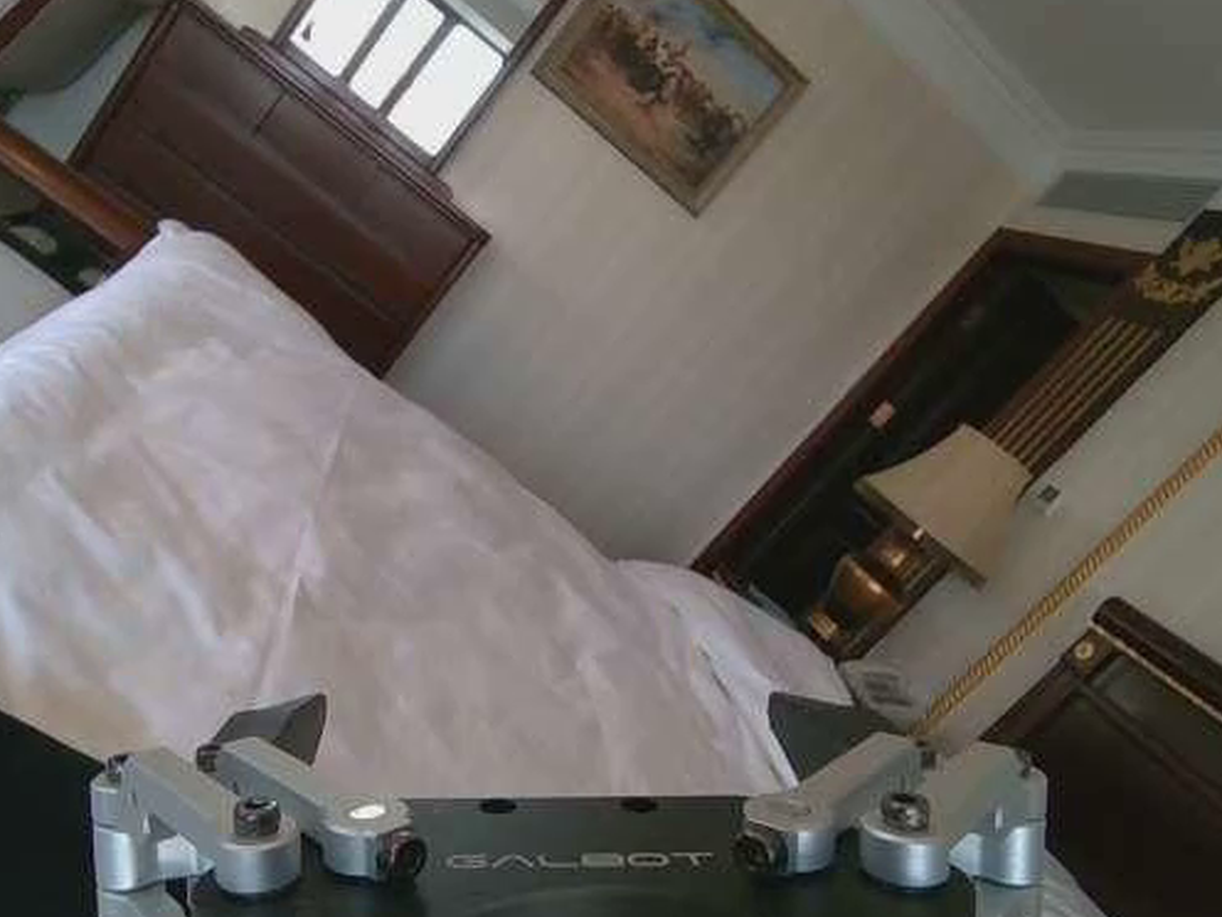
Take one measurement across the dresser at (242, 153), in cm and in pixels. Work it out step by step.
Real size ≈ 110.4 cm
Edges: (127, 73), (443, 292)
Size in pixels = sqrt((443 - 127)^2 + (292 - 73)^2) = 384 px
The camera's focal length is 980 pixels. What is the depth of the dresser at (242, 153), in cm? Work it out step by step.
Distance = focal length * real size / size in pixels = 980 * 110.4 / 384 = 281.8 cm
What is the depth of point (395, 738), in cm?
74.7
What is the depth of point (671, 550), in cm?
399.8
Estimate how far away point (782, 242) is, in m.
3.593
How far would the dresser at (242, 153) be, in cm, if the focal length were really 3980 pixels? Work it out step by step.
Distance = focal length * real size / size in pixels = 3980 * 110.4 / 384 = 1144.2 cm
